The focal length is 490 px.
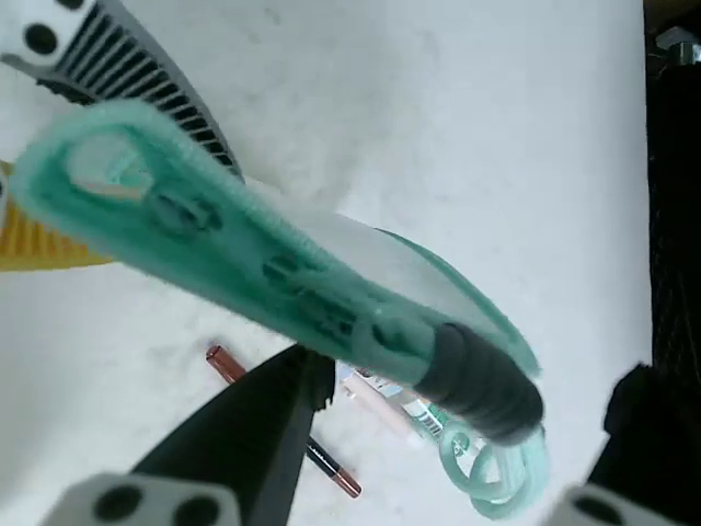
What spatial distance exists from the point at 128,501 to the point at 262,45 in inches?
11.15

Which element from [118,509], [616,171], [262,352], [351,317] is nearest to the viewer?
[118,509]

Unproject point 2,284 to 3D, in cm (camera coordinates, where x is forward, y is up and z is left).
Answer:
(25.3, -1.1, 18.4)

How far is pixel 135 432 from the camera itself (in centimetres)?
29.0

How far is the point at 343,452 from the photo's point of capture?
0.346m

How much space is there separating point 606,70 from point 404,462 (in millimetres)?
365

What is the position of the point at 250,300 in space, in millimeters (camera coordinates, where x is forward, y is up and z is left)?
(97, -7, 22)

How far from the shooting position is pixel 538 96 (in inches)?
15.56

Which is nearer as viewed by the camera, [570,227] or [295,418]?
[295,418]

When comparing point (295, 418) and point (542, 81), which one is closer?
point (295, 418)

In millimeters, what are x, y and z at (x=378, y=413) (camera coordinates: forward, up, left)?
(359, -109, -12)

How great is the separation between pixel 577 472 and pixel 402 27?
0.400 m

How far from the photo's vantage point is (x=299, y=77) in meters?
0.311

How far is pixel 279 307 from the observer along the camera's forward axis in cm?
9.9

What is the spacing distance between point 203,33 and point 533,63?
0.826 feet

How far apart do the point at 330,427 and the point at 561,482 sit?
232 millimetres

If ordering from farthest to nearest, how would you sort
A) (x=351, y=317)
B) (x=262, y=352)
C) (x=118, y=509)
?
(x=262, y=352), (x=351, y=317), (x=118, y=509)

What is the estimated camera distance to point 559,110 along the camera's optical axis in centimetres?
40.5

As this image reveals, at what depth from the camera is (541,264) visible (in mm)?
408

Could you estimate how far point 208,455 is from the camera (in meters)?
0.088

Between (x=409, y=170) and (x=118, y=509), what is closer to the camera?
(x=118, y=509)

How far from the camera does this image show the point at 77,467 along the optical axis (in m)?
0.274

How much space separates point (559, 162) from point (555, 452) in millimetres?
248
